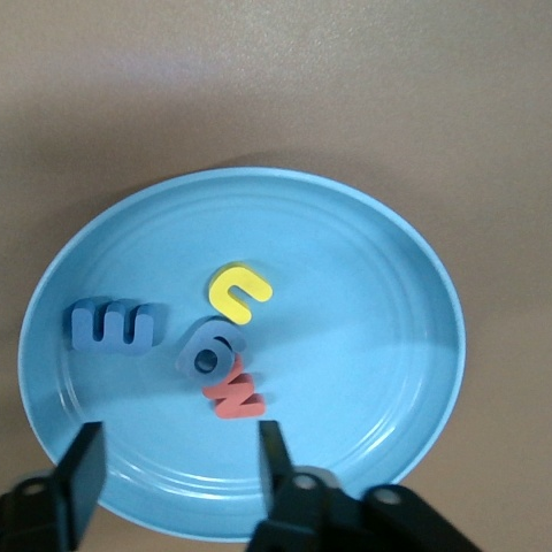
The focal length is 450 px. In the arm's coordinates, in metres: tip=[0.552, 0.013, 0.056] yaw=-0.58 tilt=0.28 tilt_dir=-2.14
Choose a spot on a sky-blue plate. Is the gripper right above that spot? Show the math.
Sky-blue plate: pixel (354, 351)
Going straight down, the gripper lands at: (186, 360)
Offset right in the picture ≈ 0.082 m
Offset up in the picture ≈ 0.001 m
Picture right, in the arm's axes = (cos(yaw), sin(yaw)) = (cos(-0.58), sin(-0.58)) = (0.836, -0.548)
Picture up, in the arm's axes = (-sin(yaw), cos(yaw)) = (0.548, 0.836)
Move = offset right × picture right + offset up × picture up = 0.082 × (0.836, -0.548) + 0.001 × (0.548, 0.836) = (0.069, -0.044) m
Target = tip + move = (0.552, 0.013) + (0.069, -0.044) = (0.621, -0.031) m
Length of the move = √(0.069² + (-0.044)²) = 0.082 m
Lined up (within 0.02 m)? 0.082 ≥ 0.02, so no
